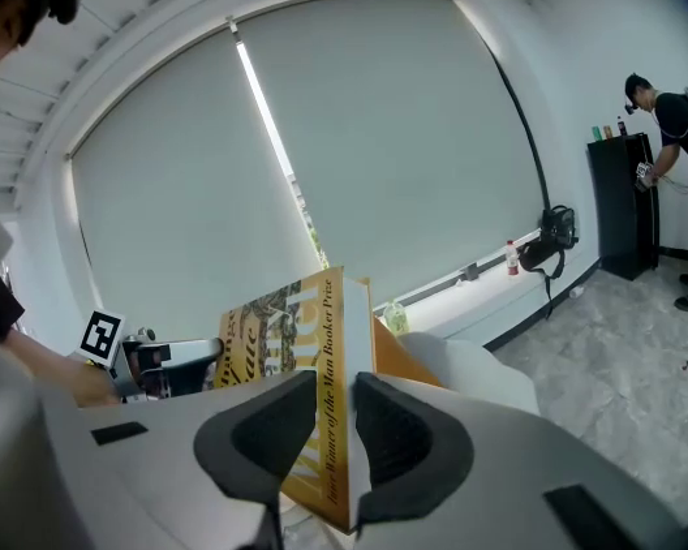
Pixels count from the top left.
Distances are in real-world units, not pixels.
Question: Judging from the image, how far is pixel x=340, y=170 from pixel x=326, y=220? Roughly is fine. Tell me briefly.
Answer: Roughly 27 cm in a straight line.

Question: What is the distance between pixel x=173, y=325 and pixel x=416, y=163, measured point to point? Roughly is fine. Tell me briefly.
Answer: Estimated: 172 cm.

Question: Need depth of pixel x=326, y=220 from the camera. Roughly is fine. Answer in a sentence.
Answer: That's 96 cm.

